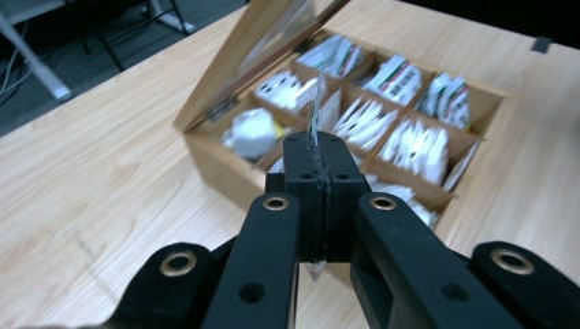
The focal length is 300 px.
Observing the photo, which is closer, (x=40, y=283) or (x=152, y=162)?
(x=40, y=283)

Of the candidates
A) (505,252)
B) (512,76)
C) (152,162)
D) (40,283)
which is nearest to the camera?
(505,252)

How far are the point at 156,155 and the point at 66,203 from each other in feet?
0.337

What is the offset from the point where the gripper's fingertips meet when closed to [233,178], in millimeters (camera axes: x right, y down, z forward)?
(-59, 10, 145)

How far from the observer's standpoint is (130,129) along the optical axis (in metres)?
0.380

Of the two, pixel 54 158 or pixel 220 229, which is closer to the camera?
pixel 220 229

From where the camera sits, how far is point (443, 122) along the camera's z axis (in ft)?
0.860

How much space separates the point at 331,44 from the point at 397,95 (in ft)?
0.340

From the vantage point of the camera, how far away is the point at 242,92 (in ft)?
0.978

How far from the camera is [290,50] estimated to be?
338 millimetres

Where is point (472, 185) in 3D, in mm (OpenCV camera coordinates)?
(138, 16, 223)

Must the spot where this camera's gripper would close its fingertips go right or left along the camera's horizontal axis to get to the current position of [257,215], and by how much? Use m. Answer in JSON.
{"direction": "left", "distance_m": 0.018}

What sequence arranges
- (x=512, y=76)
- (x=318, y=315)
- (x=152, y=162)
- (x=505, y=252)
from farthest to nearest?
(x=512, y=76), (x=152, y=162), (x=318, y=315), (x=505, y=252)

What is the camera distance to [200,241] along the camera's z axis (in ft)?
0.922

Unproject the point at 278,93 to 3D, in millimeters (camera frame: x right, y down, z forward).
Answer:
(-13, -75, 317)

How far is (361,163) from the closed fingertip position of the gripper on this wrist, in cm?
14.3

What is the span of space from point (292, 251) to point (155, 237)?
0.869 ft

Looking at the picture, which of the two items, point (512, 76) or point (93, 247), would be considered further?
point (512, 76)

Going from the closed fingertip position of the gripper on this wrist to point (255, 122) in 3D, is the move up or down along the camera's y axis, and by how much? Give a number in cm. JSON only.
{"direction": "up", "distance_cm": 4.2}

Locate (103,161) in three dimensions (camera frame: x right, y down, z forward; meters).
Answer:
(-0.221, -0.004, 0.349)

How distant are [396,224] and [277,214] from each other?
0.029m

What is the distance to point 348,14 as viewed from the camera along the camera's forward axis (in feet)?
1.787

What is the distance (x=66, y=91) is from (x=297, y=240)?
1839mm

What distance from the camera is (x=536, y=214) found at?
28.6 centimetres

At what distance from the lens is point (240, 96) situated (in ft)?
0.968

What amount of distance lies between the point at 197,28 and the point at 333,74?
185.7 cm

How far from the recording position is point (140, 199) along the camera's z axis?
31.3cm
